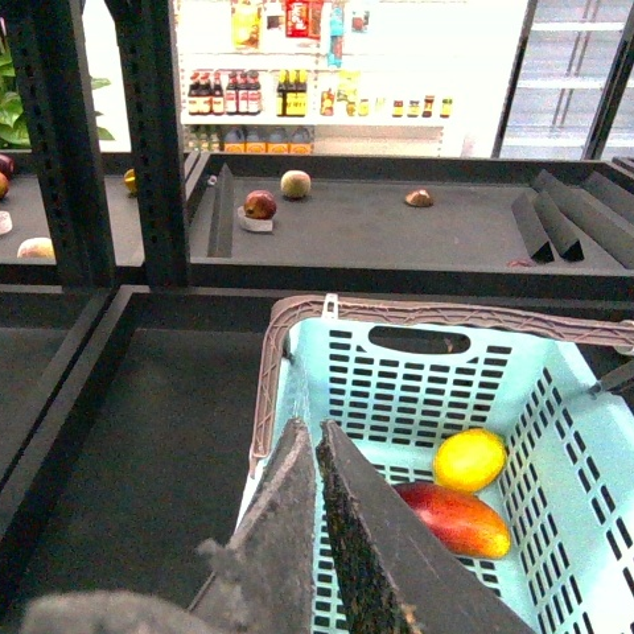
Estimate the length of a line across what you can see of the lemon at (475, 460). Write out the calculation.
Real size ~ 7.5 cm
Edge pixels: (433, 460), (506, 460)
Apparent size = 506 - 433 = 73 px
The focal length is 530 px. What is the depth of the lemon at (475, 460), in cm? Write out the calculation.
Depth = focal length * real size / apparent size = 530 * 7.5 / 73 = 54.5 cm
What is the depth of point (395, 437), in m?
0.62
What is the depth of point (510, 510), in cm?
54.2
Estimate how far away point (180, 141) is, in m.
0.79
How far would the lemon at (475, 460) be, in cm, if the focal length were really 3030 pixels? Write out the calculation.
Depth = focal length * real size / apparent size = 3030 * 7.5 / 73 = 311.3 cm
